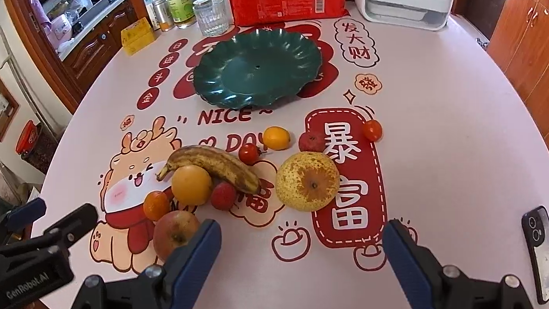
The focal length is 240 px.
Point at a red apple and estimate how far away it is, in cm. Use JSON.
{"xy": [176, 227], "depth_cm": 21.9}
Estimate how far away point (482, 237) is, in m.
0.247
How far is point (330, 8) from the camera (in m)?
0.517
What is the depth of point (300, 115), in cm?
36.3
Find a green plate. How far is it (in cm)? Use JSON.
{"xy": [260, 67], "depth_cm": 42.2}
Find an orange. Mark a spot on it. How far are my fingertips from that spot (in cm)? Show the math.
Where the fingertips would meet: pixel (303, 222), depth ≈ 12.9 cm
Orange: pixel (276, 137), depth ≈ 31.2 cm
Ahead = object depth - fingertip depth = 31.2 - 12.9 = 18.3 cm
Right of the fingertips ≈ -3.5 cm
Down from the fingertips ≈ -6.2 cm
Straight-line distance = √(ahead² + right² + down²) = √(18.3² + (-3.5)² + (-6.2)²) = 19.6 cm
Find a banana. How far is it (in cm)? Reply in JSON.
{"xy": [223, 165], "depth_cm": 28.5}
